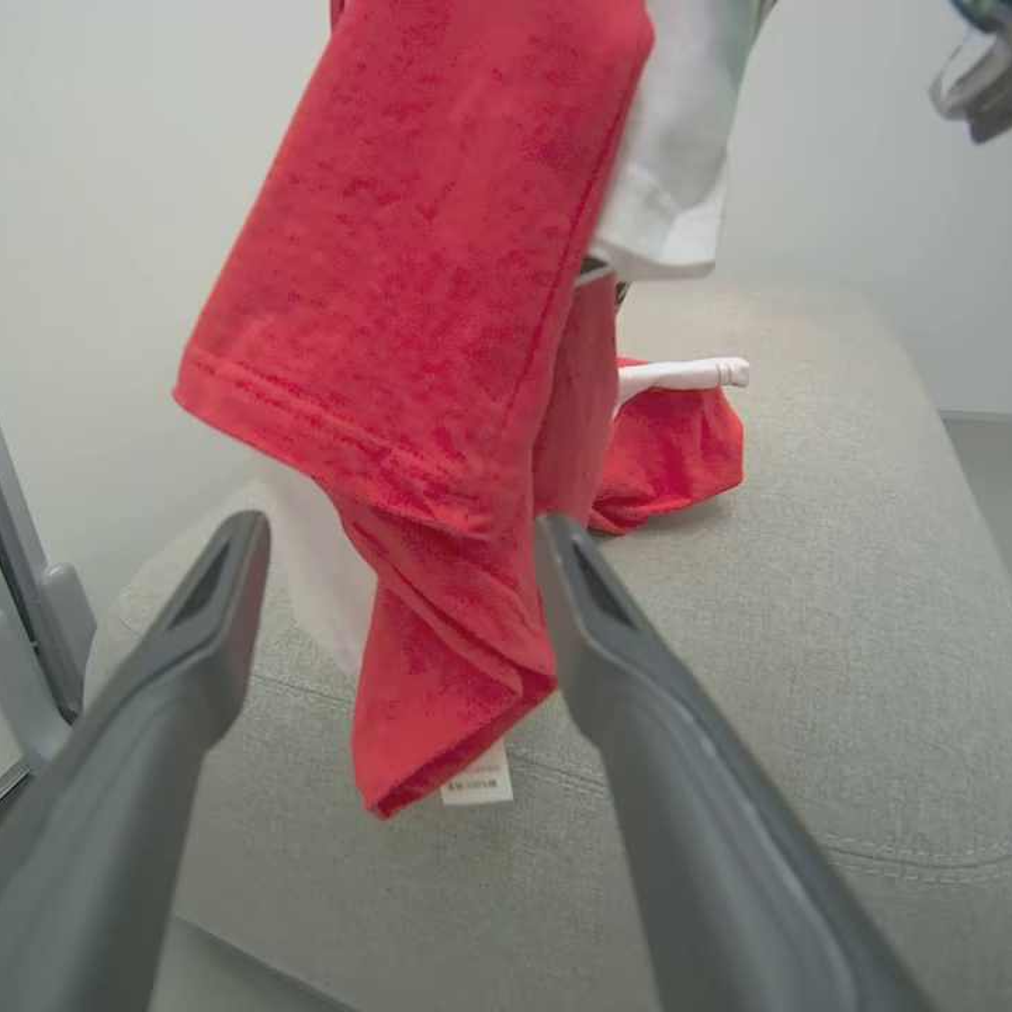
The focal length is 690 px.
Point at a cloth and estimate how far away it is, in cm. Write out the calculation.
Position in the image: (664, 205)
Opposite edges: (627, 125), (726, 147)
Apparent span = sqrt((726 - 627)^2 + (147 - 125)^2) = 101 px
True span: about 2.4 cm
Distance = focal length * true span / apparent span = 690 * 2.4 / 101 = 16.4 cm
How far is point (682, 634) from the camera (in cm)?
33.4
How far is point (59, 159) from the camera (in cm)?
63.5
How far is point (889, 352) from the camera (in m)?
0.725
